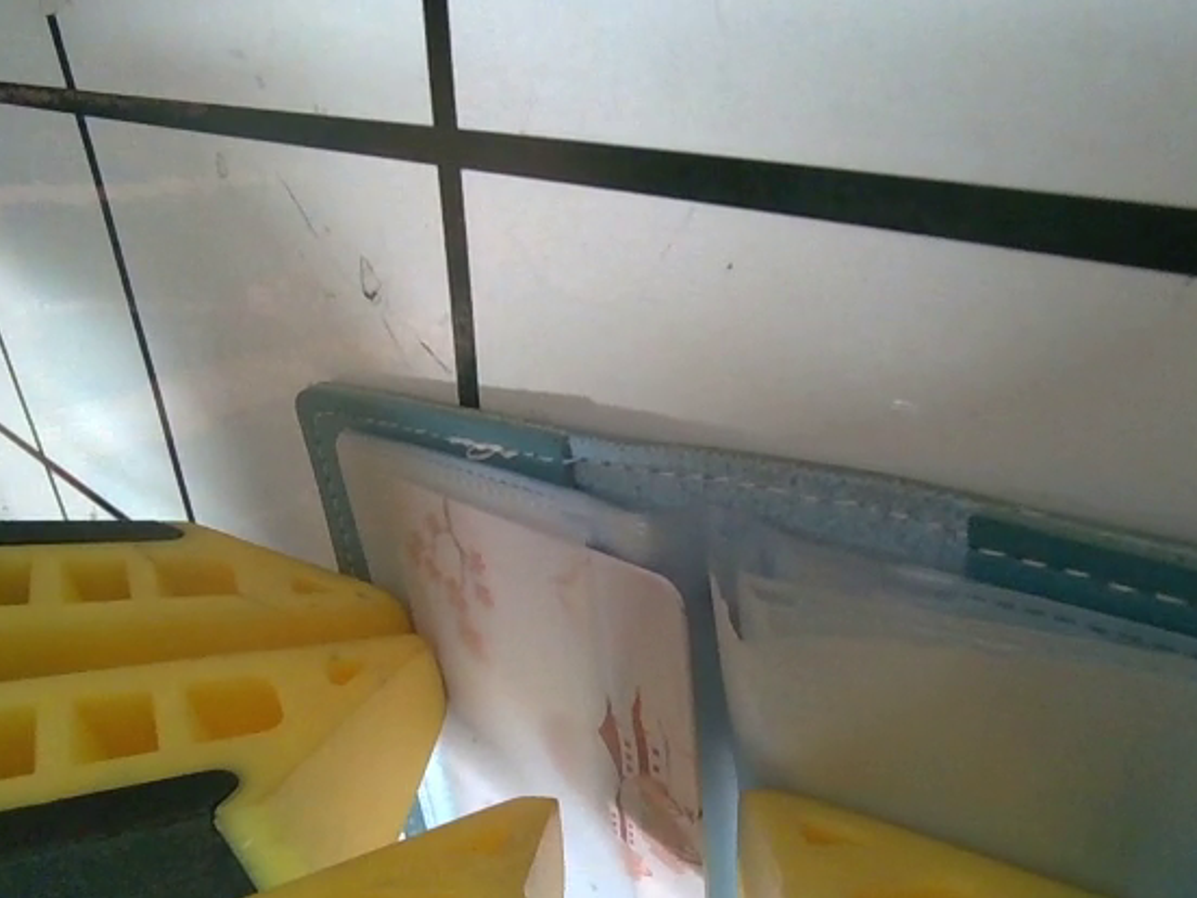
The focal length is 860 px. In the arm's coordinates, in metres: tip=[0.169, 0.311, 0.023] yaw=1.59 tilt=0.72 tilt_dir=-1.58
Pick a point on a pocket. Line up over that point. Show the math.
Pocket: pixel (571, 666)
Where the gripper would land: (673, 817)
Gap right in the image ≈ -0.015 m
Gap up in the image ≈ 0.013 m
Image right, in the arm's axes = (cos(yaw), sin(yaw)) = (cos(1.59), sin(1.59)) = (-0.019, 1.000)
Image up, in the arm's axes = (-sin(yaw), cos(yaw)) = (-1.000, -0.019)
Move = gap right × image right + gap up × image up = -0.015 × (-0.019, 1.000) + 0.013 × (-1.000, -0.019) = (-0.013, -0.015) m
New position = tip + move = (0.169, 0.311) + (-0.013, -0.015) = (0.156, 0.296) m
Length of the move = √((-0.013)² + (-0.015)²) = 0.01985 m
Already lined up (within 0.02 m)? 0.01985 < 0.02, so yes
